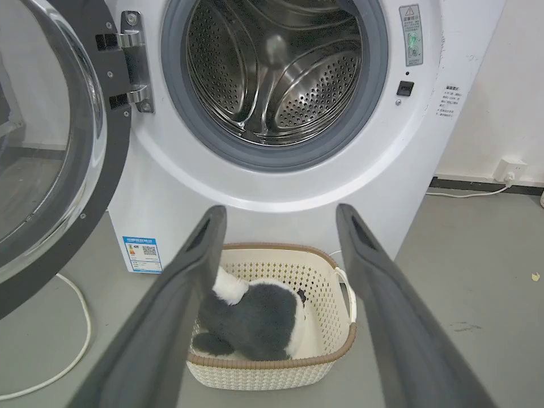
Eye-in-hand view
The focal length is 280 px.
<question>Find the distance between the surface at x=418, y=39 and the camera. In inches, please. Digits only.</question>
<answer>14.7</answer>
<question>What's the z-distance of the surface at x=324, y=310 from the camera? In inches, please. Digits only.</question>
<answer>22.0</answer>
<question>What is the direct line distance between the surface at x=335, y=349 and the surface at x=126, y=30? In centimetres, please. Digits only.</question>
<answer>58.6</answer>
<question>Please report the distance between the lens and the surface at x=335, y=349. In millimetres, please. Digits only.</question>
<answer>464</answer>
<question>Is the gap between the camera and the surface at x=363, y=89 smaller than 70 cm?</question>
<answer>yes</answer>
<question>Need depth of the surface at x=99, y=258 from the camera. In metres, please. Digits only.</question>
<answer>0.722</answer>
